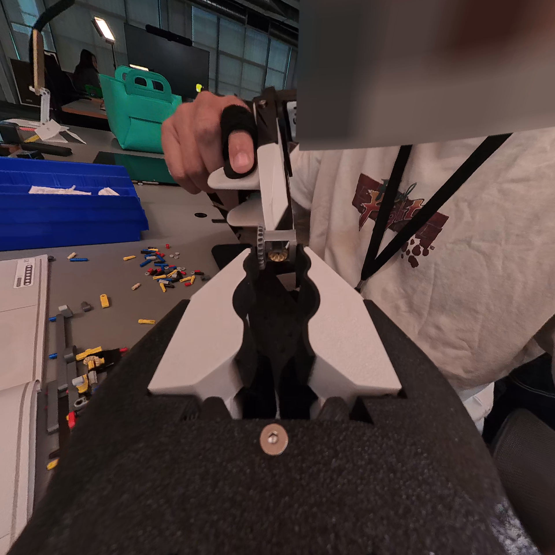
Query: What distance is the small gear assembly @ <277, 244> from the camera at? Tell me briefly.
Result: I'd estimate 0.140 metres.
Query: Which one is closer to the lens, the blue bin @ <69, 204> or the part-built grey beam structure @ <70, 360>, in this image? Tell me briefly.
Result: Should be the part-built grey beam structure.
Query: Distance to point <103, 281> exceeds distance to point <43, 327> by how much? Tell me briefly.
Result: 0.091 metres farther.
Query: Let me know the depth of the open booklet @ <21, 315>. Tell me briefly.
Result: The open booklet @ <21, 315> sits about 0.300 metres away.
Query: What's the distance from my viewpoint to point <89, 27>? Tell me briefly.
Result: I'd estimate 4.963 metres.
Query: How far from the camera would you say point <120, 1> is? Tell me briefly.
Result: 4.889 metres.
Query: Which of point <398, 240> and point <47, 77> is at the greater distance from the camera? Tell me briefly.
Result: It's point <47, 77>.
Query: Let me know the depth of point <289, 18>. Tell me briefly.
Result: Maybe 4.674 metres.
